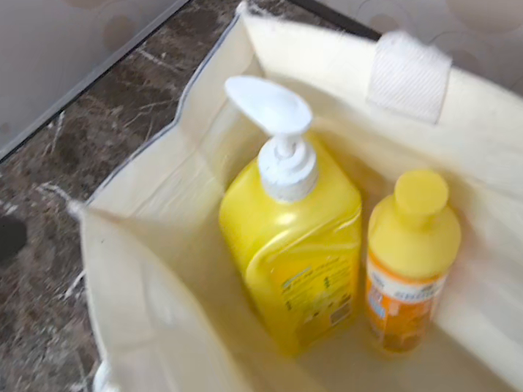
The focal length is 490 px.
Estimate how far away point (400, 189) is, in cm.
27.0
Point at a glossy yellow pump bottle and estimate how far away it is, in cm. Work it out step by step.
Location: (290, 208)
Opposite edges: (219, 216), (360, 216)
Apparent size = 360 - 219 = 141 px
Physical size ~ 9.4 cm
Distance from the camera = focal length * physical size / apparent size = 490 * 9.4 / 141 = 32.7 cm
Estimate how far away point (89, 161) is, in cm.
64.8
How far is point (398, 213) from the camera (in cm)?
27.7
